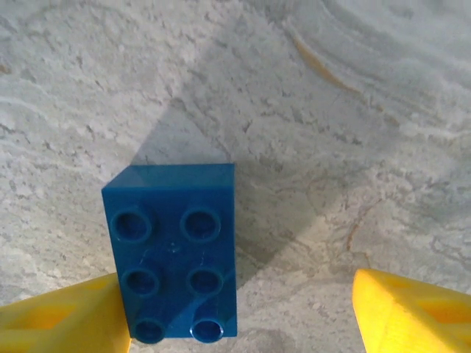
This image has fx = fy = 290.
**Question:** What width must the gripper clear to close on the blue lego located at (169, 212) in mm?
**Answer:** 31 millimetres.

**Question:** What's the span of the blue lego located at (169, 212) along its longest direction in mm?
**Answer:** 50 millimetres.

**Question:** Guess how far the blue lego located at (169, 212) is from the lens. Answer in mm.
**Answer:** 70 millimetres.

